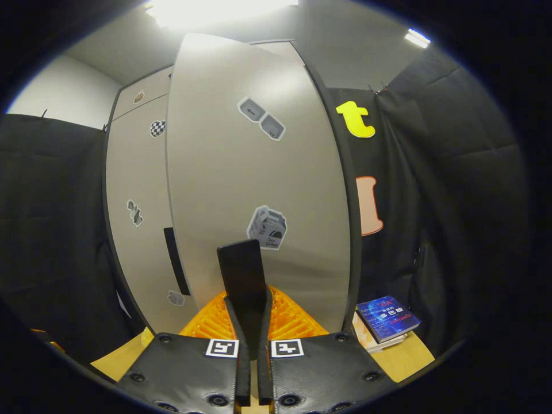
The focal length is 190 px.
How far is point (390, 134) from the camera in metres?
0.847

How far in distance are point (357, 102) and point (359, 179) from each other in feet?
1.825

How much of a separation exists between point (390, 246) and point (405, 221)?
0.569 ft

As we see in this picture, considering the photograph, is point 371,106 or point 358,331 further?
point 371,106

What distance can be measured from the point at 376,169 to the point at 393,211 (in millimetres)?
261

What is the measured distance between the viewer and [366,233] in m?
0.834

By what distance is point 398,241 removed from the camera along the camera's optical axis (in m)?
0.822

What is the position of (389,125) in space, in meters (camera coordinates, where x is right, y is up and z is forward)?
(0.688, 0.542, 0.840)

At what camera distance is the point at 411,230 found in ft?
2.596

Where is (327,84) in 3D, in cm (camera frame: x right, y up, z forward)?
(34.9, 85.5, 87.4)

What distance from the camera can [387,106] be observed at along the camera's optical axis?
30.94 inches

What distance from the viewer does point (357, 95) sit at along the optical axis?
0.867 m

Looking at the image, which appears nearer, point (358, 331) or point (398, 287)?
point (358, 331)

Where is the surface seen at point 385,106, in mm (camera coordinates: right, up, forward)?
(681, 677, 804)

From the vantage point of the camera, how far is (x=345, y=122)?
0.856m

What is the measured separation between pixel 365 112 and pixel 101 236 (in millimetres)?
1800

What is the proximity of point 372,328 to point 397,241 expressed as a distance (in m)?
0.562

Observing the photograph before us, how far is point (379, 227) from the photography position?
83.8cm

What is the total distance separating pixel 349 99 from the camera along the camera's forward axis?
0.866 meters

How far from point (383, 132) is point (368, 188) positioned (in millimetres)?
415
